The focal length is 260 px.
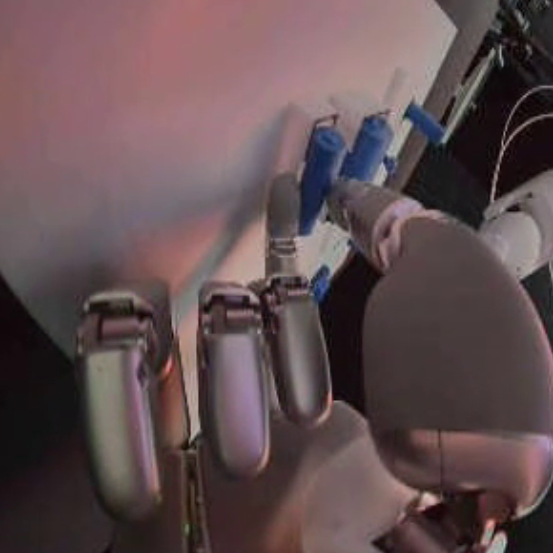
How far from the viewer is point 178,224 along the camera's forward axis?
0.10m

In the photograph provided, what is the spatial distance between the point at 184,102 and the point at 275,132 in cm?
4.9

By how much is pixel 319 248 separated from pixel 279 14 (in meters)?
0.22

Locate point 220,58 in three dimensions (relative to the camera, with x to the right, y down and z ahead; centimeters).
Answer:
(-1.9, -5.2, 6.6)

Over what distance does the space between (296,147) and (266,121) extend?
0.068ft

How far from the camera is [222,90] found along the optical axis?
74 mm

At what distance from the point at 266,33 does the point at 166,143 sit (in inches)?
1.70

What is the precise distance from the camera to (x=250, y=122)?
9.3cm

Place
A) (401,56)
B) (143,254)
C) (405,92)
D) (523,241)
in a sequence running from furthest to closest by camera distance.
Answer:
(523,241), (405,92), (401,56), (143,254)

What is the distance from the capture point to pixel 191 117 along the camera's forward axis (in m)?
0.07

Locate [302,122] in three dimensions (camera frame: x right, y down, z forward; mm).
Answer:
(10, -54, 105)

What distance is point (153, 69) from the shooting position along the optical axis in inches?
2.16

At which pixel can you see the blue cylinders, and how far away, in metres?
(367,145), 0.124 metres

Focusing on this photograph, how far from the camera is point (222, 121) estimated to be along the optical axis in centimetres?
8.3

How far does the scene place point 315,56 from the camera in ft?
0.30

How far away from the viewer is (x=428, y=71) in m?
0.20

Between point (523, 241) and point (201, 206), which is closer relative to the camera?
point (201, 206)

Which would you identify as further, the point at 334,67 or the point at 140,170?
the point at 334,67
